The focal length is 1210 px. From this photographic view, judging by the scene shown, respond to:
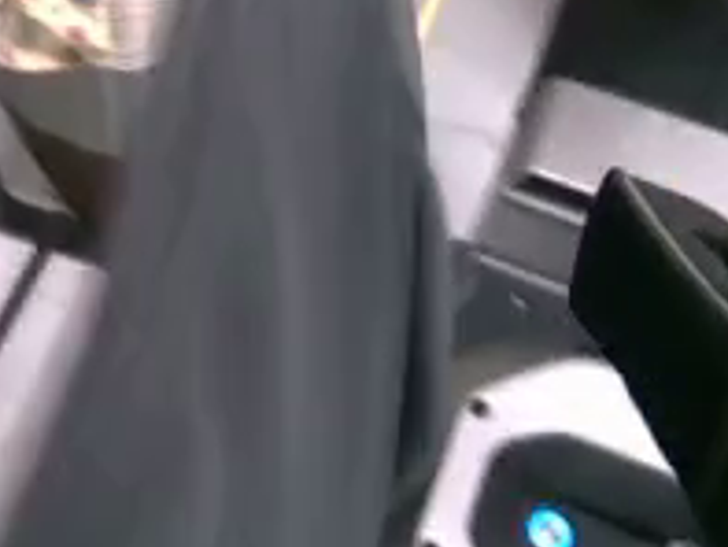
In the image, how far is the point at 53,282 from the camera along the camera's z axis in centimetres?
130.2

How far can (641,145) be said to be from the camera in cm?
52.1

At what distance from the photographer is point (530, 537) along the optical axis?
0.483m

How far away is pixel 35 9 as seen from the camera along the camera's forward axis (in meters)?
0.896

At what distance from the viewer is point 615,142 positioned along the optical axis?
1.702ft

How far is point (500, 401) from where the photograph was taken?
1.637ft
